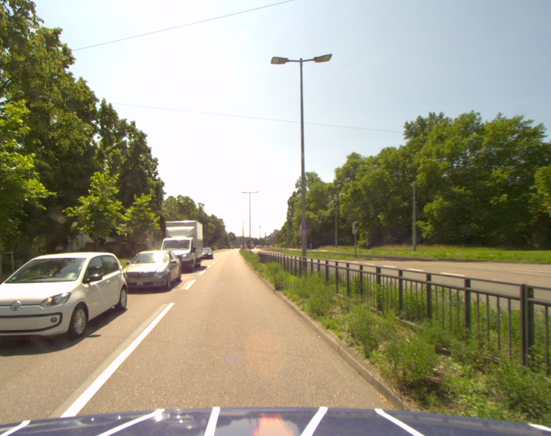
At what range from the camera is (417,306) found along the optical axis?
5.59 metres

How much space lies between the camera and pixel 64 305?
450 cm

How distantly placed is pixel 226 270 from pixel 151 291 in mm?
9724

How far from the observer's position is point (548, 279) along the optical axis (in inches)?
607

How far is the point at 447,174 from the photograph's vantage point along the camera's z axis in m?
65.4

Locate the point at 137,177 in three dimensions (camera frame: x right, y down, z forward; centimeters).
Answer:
(-1608, -473, 3471)

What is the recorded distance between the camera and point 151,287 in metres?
9.95

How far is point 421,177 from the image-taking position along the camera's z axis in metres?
63.6

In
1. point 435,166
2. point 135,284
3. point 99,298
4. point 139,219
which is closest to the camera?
point 99,298

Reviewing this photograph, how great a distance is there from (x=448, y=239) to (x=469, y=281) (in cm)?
4827

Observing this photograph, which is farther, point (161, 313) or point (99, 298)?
point (161, 313)

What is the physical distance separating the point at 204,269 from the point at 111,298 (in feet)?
48.9

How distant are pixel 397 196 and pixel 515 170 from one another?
1643cm

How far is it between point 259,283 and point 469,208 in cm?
6046

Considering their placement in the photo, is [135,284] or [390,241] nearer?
[135,284]

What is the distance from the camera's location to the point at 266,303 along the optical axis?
29.0ft

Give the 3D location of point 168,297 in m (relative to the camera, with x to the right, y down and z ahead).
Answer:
(-3.54, 2.59, 9.67)

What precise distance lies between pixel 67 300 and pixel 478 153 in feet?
246

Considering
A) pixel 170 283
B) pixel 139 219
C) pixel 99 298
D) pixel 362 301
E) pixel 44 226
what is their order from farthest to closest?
pixel 139 219 > pixel 44 226 > pixel 170 283 > pixel 362 301 > pixel 99 298

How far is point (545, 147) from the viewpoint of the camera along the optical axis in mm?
59976

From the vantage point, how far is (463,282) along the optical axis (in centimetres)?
1483

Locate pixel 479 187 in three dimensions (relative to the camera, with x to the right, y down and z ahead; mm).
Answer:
(30486, -4288, 56750)

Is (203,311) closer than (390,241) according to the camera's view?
Yes
